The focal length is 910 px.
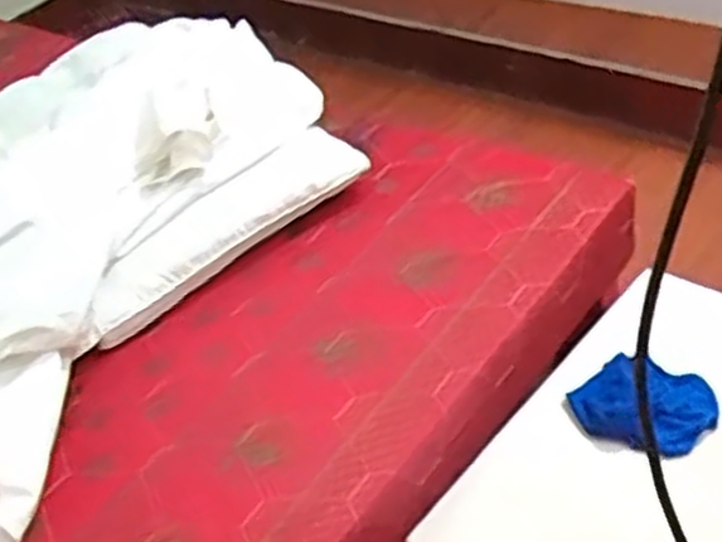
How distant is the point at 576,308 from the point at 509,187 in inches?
7.36

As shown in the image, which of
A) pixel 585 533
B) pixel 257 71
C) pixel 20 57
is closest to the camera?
pixel 585 533

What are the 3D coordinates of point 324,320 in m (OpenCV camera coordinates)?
(-0.044, 0.060, 1.095)

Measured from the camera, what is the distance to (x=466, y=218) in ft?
3.862

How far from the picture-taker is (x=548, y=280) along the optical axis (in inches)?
42.26

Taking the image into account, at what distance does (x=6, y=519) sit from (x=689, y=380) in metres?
0.719

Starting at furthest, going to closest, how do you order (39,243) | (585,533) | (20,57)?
(20,57), (39,243), (585,533)

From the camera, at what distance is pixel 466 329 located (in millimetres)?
1028

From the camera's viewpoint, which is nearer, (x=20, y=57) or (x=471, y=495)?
(x=471, y=495)

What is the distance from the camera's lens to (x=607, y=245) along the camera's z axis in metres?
1.165

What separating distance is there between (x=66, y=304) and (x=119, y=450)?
18.3 cm

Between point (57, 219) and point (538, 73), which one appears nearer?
point (57, 219)

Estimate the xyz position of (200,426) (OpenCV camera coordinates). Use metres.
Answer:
(-0.174, 0.169, 0.988)

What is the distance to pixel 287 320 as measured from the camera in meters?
1.106

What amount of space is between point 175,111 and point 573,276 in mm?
527

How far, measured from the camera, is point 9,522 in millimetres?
904

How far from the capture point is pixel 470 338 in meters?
1.015

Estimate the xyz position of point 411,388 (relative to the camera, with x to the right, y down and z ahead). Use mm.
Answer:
(55, 128, 984)

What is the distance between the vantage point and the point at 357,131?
4.329ft

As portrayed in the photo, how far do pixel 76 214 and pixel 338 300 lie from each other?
323mm

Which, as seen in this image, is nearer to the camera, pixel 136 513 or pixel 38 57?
pixel 136 513

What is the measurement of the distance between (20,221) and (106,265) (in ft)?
0.366

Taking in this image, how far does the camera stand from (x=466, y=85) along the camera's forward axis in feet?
5.963
